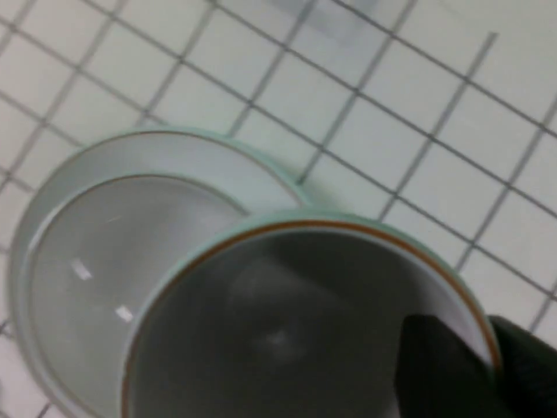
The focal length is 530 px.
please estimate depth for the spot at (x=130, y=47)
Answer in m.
0.309 metres
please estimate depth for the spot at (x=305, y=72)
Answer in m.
0.303 metres
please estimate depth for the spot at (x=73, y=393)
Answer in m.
0.277 metres
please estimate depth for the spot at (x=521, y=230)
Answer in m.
0.289 metres
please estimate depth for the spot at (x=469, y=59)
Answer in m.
0.300 metres
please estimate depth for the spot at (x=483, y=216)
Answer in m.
0.290 metres
